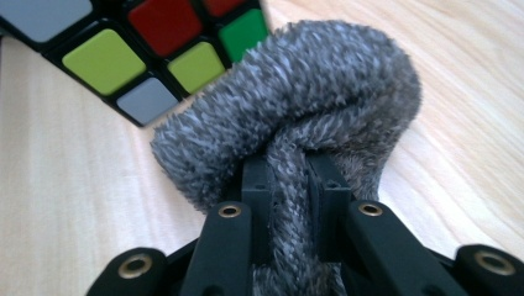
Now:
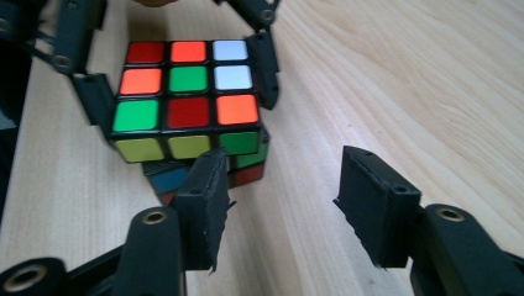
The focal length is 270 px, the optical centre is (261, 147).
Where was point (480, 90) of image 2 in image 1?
[398, 15]
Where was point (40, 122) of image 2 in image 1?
[12, 101]
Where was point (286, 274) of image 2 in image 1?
hidden
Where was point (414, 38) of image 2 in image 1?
out of view
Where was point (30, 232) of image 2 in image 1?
[15, 179]
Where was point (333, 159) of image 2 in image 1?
hidden
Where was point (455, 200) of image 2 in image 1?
hidden
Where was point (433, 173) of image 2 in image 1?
hidden
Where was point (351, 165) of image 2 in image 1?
on the gripper
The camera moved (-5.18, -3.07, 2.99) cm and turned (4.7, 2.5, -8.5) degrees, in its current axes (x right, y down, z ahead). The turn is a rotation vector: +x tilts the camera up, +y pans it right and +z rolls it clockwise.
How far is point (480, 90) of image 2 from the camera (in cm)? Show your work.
Same point in image 1: (398, 15)
Lens distortion: small
Without the rotation = (398, 15) rotated by (-4.7, -2.5, 8.5) degrees = (395, 63)
Shift in x = 395 - 480 = -85 px
Pixels from centre = 395 - 261 = 134 px
Depth = (focal length · move right - pixels from centre · move ahead) / shift = (270 · (-5.18) - 134 · 2.99) / (-85) = (-1398.6 - 400.66) / (-85) = -1799.26 / (-85) = 21.2 cm
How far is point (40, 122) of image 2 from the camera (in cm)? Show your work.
Same point in image 1: (12, 101)
Lens distortion: small
Without the rotation = (12, 101) rotated by (-4.7, -2.5, 8.5) degrees = (2, 84)
Shift in x = 2 - 40 = -38 px
Pixels from centre = 2 - 261 = -259 px
Depth = (focal length · move right - pixels from centre · move ahead) / shift = (270 · (-5.18) - (-259) · 2.99) / (-38) = (-1398.6 - (-774.41)) / (-38) = -624.19 / (-38) = 16.4 cm
